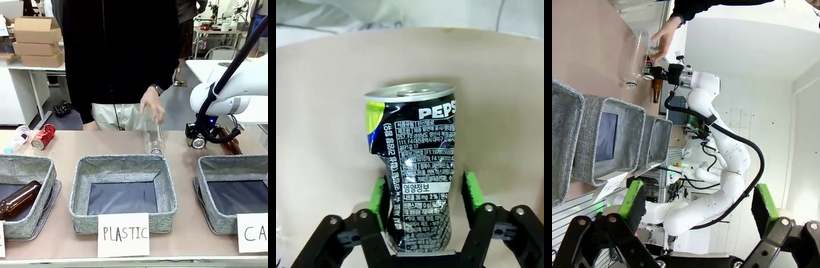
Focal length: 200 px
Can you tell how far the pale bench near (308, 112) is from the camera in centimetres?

14.9 centimetres.

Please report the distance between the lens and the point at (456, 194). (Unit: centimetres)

15.2 centimetres or so.

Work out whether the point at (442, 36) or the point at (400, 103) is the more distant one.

The point at (442, 36) is farther.

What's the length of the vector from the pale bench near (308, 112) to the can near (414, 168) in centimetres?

About 10.0 centimetres.

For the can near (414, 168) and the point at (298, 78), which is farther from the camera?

The point at (298, 78) is deeper.

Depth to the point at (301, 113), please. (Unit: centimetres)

The point at (301, 113) sits about 15.0 centimetres away.

